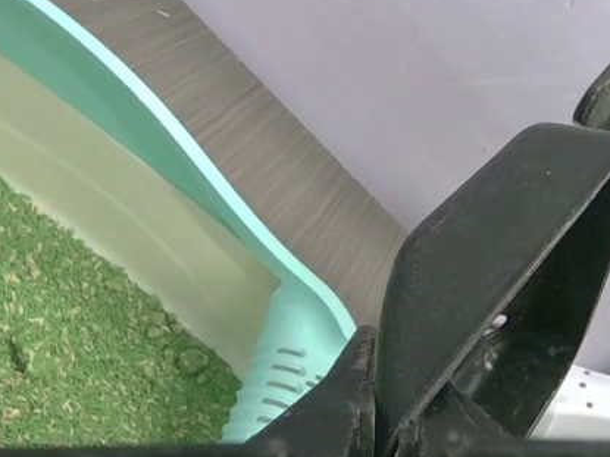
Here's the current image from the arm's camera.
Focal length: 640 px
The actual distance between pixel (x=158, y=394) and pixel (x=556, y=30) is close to 52.0 centimeters.
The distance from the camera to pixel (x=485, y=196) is 13.2 centimeters.
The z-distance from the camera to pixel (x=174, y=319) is 49.0 centimeters.
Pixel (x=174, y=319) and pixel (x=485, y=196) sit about 39.0 centimeters from each other.
